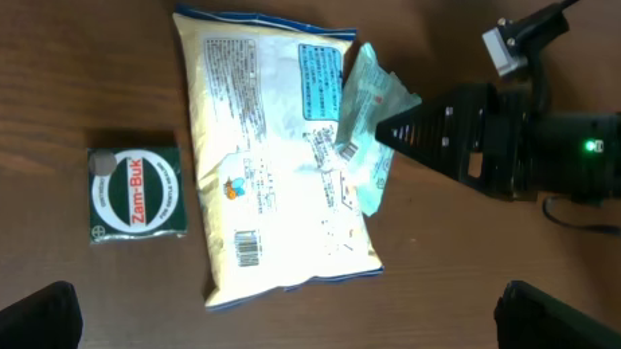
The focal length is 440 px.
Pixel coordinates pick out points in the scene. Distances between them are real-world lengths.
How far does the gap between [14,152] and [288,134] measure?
0.186 metres

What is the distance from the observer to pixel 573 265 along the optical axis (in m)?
0.474

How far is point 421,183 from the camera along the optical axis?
0.411 m

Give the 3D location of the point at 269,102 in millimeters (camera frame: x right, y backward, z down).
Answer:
(-28, -292, -49)

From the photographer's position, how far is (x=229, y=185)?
1.006ft

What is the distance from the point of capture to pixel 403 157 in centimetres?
40.6

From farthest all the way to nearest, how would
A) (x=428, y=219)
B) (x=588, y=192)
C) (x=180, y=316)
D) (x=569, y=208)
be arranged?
(x=569, y=208)
(x=428, y=219)
(x=180, y=316)
(x=588, y=192)

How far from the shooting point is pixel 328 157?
30.5 cm

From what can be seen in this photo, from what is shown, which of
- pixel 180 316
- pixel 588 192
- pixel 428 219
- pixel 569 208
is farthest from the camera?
pixel 569 208

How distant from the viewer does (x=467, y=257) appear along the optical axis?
421 millimetres

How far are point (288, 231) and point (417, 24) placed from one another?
0.845ft

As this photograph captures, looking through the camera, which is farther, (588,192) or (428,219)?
(428,219)

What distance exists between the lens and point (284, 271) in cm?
30.8

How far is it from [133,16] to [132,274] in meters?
0.194

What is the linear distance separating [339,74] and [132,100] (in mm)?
154

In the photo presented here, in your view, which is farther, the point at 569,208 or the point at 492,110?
the point at 569,208

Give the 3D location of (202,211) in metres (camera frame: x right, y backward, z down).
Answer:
(-0.079, -0.315, 0.027)

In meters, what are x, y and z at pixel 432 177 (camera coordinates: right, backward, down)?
(0.113, -0.416, 0.003)

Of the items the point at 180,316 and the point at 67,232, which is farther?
the point at 180,316

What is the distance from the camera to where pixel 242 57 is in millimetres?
290

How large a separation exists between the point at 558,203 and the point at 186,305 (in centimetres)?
39.4

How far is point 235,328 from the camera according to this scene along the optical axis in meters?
0.327

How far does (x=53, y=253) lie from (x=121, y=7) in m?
0.187
